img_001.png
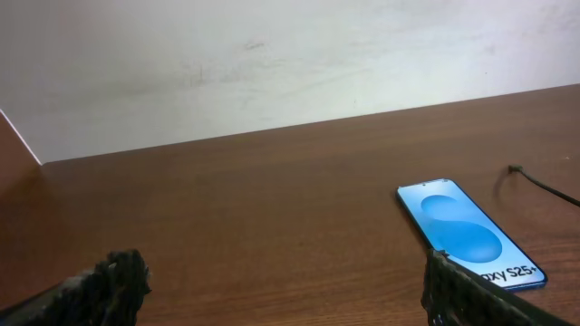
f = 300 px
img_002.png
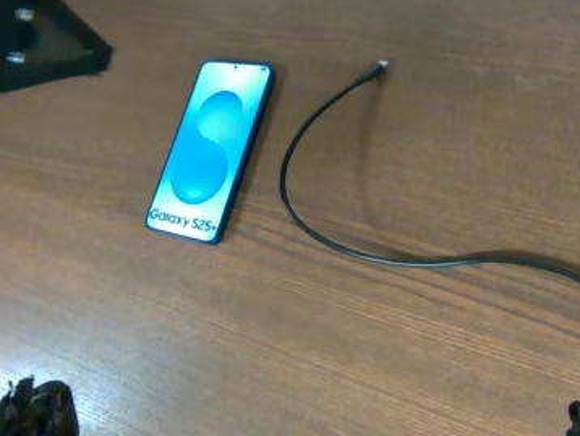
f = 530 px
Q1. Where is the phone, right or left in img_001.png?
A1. right

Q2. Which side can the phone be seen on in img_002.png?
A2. left

